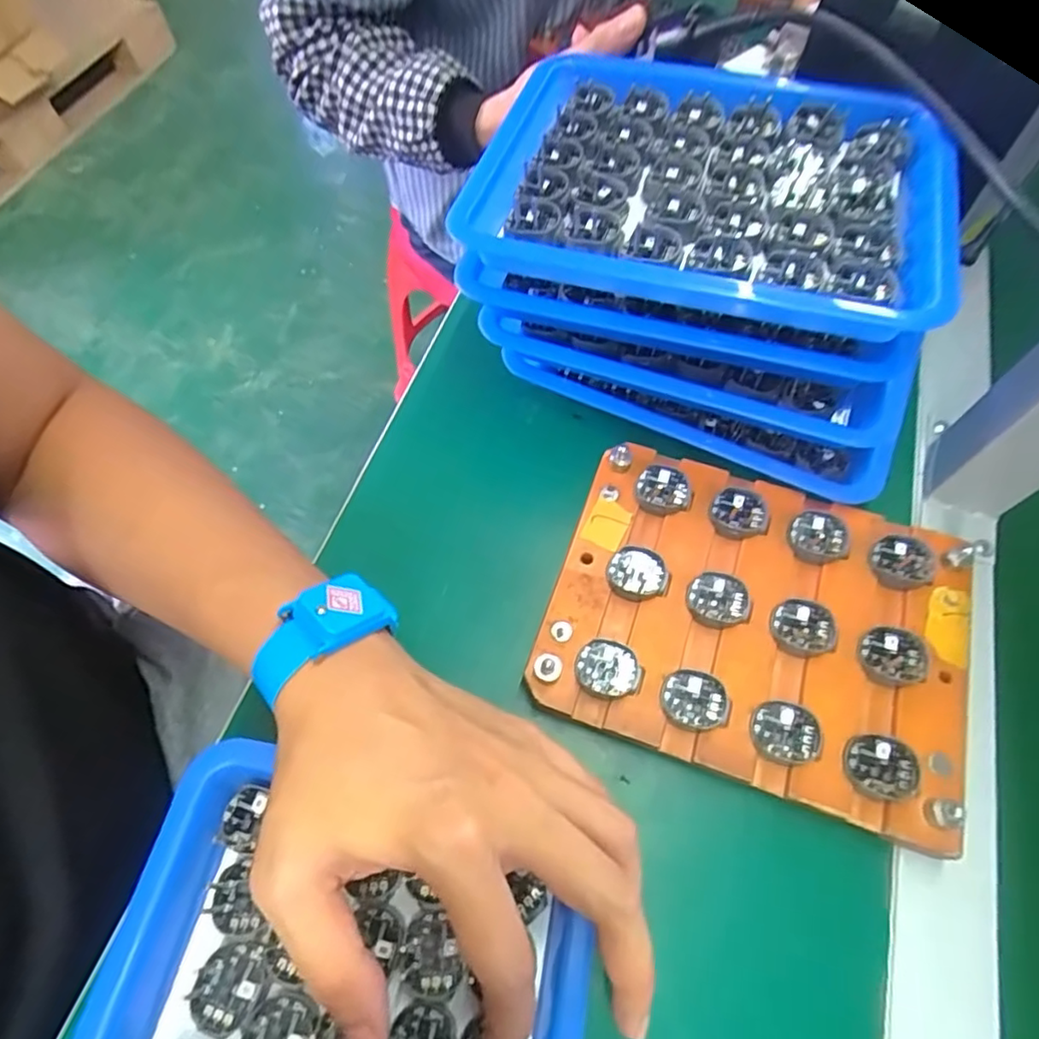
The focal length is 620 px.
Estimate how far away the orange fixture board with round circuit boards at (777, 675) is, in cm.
28.9
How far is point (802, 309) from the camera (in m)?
0.29
